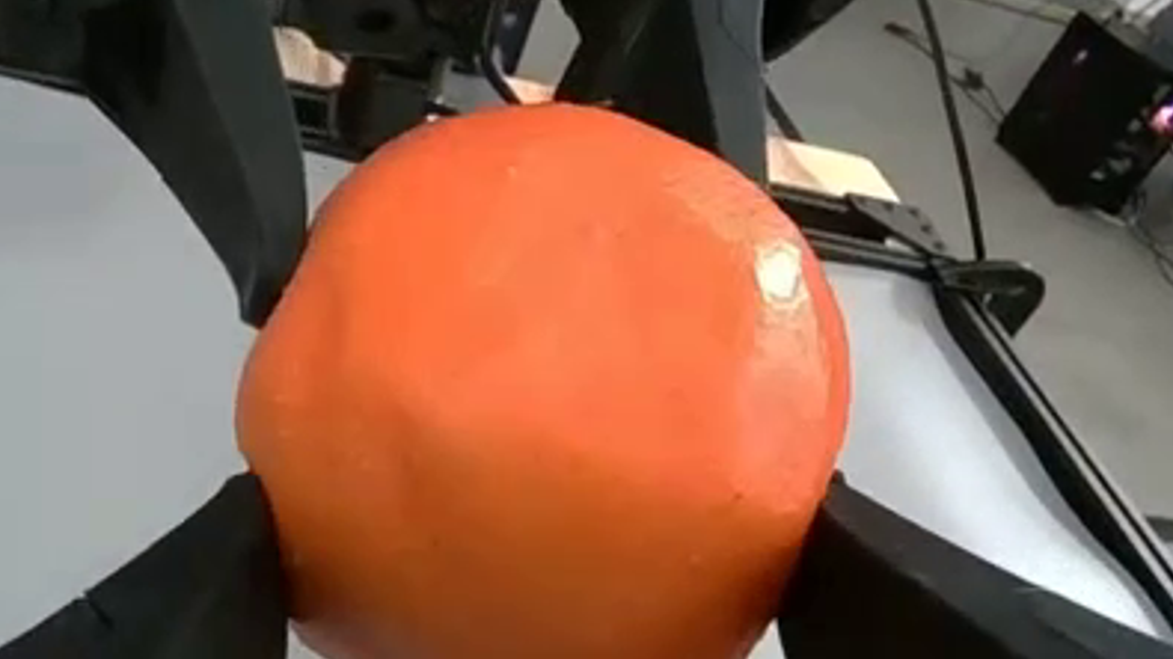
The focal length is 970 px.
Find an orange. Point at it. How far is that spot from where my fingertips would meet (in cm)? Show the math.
Where the fingertips would meet: pixel (558, 525), depth ≈ 10.9 cm
Orange: pixel (541, 414), depth ≈ 8.2 cm
Forward = object depth - fingertip depth = 8.2 - 10.9 = -2.7 cm
Right of the fingertips ≈ -0.4 cm
Down from the fingertips ≈ -1.4 cm
Total distance = √(forward² + right² + down²) = √((-2.7)² + (-0.4)² + (-1.4)²) = 3.1 cm
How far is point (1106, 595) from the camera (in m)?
0.441
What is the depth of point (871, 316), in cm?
56.9
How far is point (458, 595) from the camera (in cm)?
8.5
